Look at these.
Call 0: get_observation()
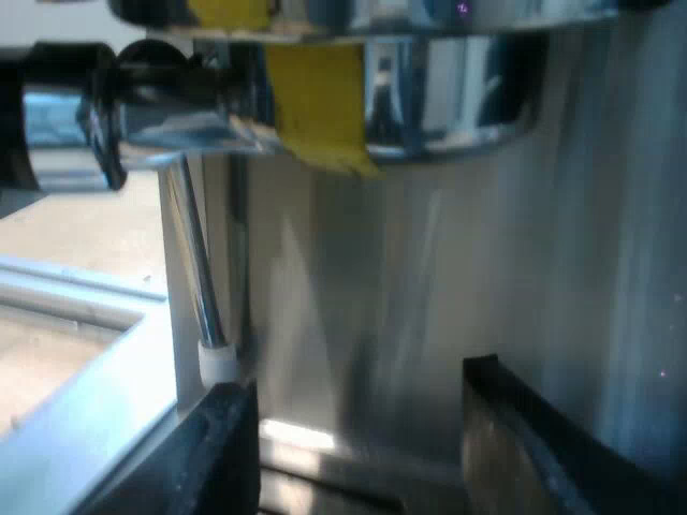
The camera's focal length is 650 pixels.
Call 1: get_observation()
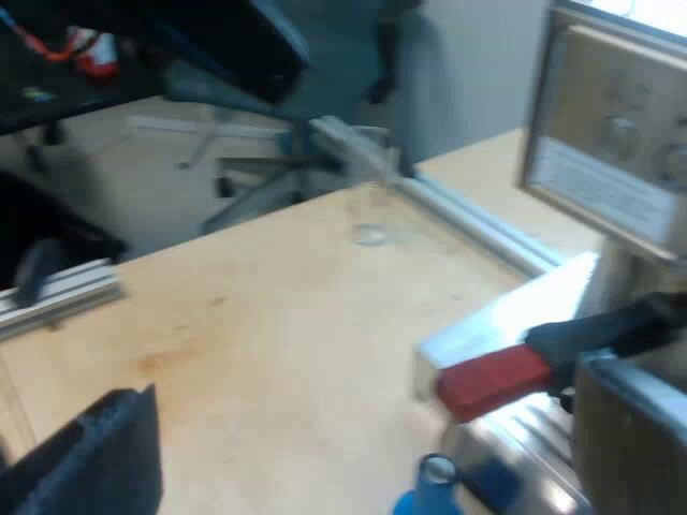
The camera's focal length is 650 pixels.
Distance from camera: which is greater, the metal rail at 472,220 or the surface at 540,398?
The metal rail at 472,220 is farther.

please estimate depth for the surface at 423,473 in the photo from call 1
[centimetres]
Roughly 38.9cm.

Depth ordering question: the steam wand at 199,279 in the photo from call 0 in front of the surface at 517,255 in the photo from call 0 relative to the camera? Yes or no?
no

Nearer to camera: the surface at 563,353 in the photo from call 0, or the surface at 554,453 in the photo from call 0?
Pretty sure it's the surface at 554,453 in the photo from call 0.

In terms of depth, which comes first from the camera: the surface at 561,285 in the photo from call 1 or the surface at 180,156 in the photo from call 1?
The surface at 561,285 in the photo from call 1, it seems.

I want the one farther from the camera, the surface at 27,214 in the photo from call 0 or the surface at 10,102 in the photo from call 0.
The surface at 27,214 in the photo from call 0 is more distant.

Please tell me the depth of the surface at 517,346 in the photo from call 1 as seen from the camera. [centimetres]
That's 29.8cm.

